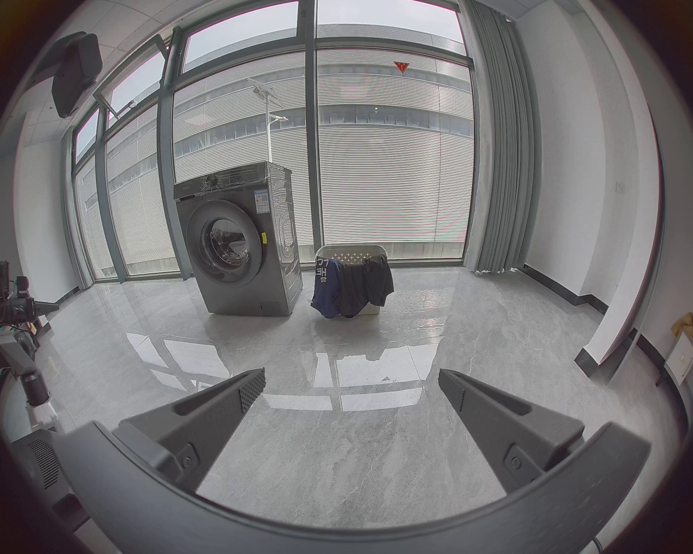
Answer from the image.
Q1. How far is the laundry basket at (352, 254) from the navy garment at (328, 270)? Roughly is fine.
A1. Approximately 31 cm.

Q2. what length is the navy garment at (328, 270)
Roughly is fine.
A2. Approximately 30 cm.

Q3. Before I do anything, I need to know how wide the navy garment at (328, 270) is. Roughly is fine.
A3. Approximately 14 cm.

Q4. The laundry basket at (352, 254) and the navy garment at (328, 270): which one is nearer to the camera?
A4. The navy garment.

